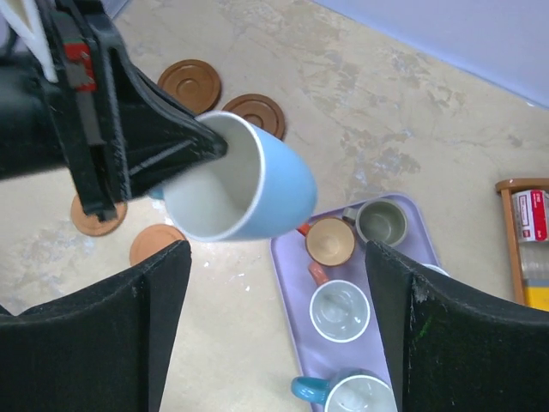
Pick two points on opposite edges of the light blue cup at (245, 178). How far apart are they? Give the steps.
Real size ~ 7.8 cm
Endpoints: (208, 241), (272, 135)
Size in pixels = sqrt((272 - 208)**2 + (241 - 135)**2) = 124 px
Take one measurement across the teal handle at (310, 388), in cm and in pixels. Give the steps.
Real size ~ 4.1 cm
Endpoints: (292, 384), (329, 393)
Size in pixels = sqrt((329 - 292)**2 + (393 - 384)**2) = 38 px
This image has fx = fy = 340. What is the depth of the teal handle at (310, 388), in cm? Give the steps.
Depth = focal length * real size / size in pixels = 340 * 4.1 / 38 = 36.7 cm
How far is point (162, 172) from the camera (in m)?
0.212
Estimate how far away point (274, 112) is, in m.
0.536
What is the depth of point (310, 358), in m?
0.455
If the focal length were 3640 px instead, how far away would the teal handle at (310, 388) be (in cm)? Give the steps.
Depth = focal length * real size / size in pixels = 3640 * 4.1 / 38 = 392.7 cm
